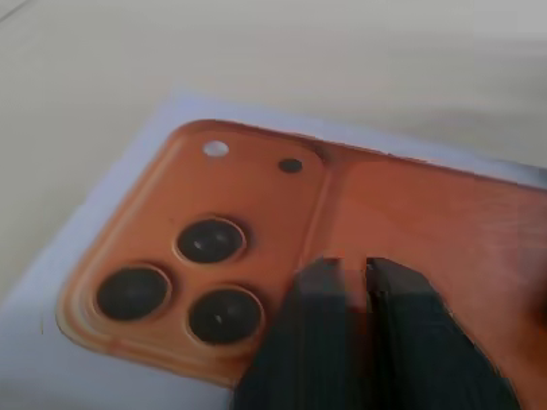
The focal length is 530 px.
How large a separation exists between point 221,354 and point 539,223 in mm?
79

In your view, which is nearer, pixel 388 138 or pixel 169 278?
pixel 169 278

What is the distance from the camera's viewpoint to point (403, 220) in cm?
11.9

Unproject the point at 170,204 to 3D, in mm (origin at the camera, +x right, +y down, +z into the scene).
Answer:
(-23, 0, 120)

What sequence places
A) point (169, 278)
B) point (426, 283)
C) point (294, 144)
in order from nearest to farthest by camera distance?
point (426, 283), point (169, 278), point (294, 144)

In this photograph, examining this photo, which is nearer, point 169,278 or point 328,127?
point 169,278

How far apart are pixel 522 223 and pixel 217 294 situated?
0.236 feet

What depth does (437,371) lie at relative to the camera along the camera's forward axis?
63mm

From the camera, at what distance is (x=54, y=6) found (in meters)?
0.263

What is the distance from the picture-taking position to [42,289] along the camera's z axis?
0.337 ft

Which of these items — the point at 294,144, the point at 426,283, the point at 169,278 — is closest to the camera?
the point at 426,283

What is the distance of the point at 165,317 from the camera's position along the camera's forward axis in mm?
98

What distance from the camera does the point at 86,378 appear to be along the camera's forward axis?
8.9 centimetres

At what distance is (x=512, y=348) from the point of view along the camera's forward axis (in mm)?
96

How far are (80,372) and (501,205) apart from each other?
9.7 cm

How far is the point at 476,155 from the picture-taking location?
0.136m

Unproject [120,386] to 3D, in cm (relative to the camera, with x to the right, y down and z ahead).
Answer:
(-2.5, 3.0, 8.8)

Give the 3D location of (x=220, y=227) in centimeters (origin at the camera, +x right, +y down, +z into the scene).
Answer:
(-1.1, 0.5, 11.5)

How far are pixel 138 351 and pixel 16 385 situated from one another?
21 millimetres

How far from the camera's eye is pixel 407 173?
0.130m

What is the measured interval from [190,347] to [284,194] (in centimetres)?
4.4

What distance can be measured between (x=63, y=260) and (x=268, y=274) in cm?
4.1

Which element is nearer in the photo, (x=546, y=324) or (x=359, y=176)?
(x=546, y=324)
